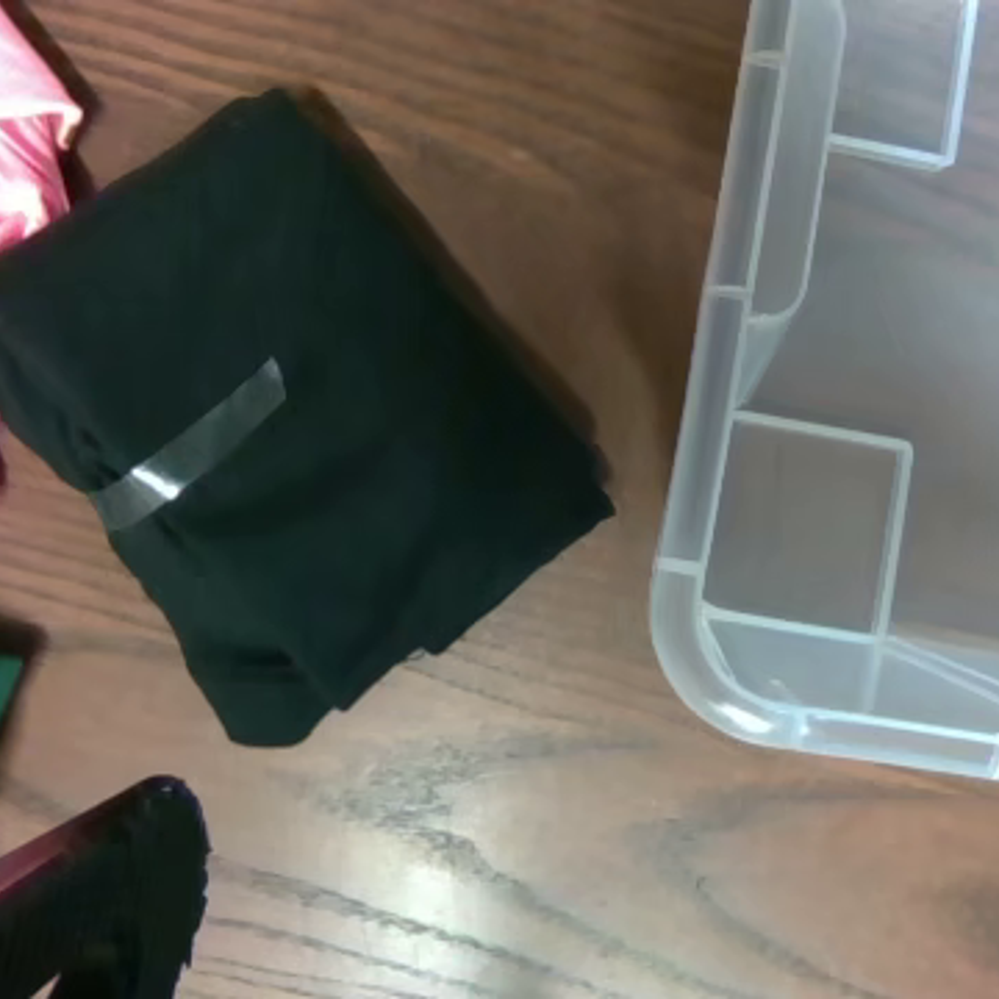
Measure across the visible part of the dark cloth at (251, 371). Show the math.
True span ≈ 17.0 cm
Opposite edges: (116, 182), (447, 645)
Apparent span = sqrt((447 - 116)^2 + (645 - 182)^2) = 569 px
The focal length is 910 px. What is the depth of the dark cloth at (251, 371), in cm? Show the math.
Distance from the camera = focal length * true span / apparent span = 910 * 17.0 / 569 = 27.2 cm
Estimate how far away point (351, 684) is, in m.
0.256
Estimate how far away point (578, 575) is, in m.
0.310
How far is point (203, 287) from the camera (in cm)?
26.6
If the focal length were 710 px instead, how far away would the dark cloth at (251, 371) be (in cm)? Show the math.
Distance from the camera = focal length * true span / apparent span = 710 * 17.0 / 569 = 21.2 cm
